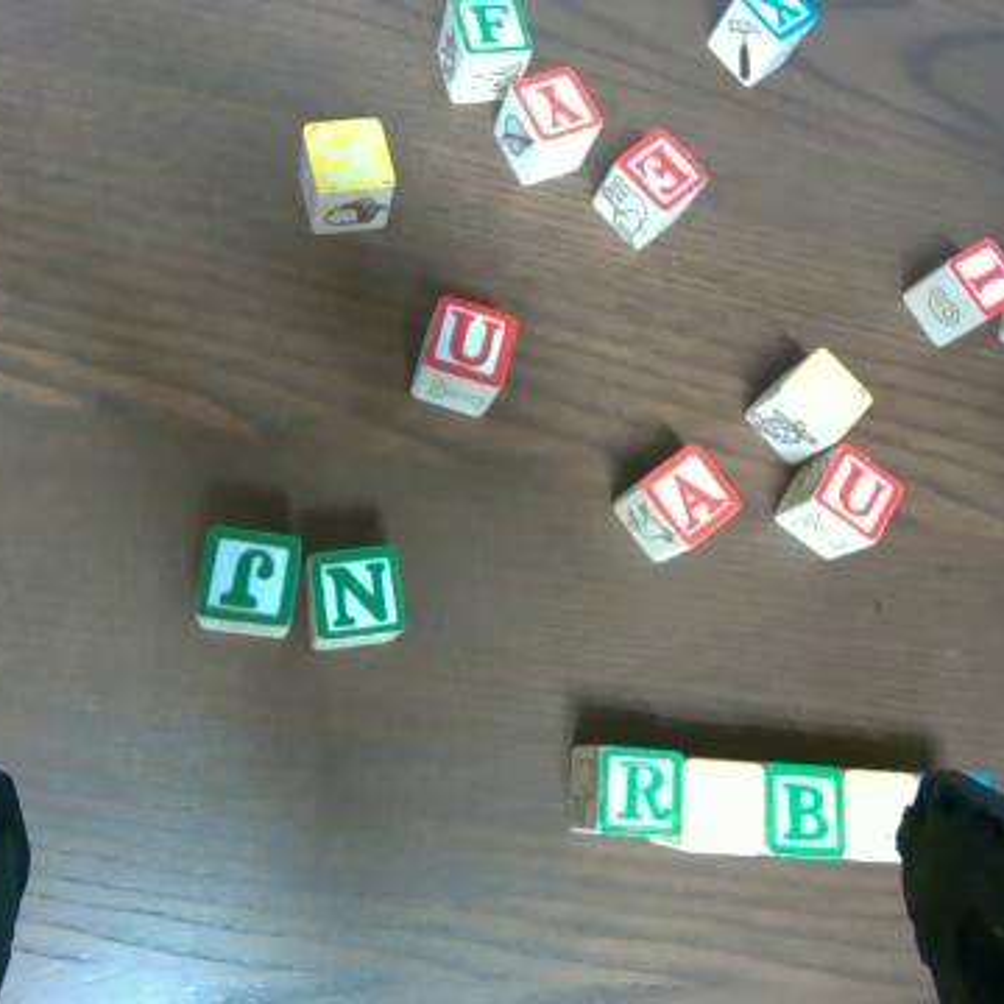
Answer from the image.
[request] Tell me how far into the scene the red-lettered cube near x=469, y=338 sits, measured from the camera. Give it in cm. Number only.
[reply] 33.0
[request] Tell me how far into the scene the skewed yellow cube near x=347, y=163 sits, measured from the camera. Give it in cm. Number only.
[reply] 33.9
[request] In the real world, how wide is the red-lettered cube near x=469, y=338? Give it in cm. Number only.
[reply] 3.0
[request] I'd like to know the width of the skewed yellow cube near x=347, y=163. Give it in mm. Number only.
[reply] 35
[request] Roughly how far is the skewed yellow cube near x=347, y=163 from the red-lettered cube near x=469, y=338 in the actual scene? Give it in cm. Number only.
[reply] 8.2
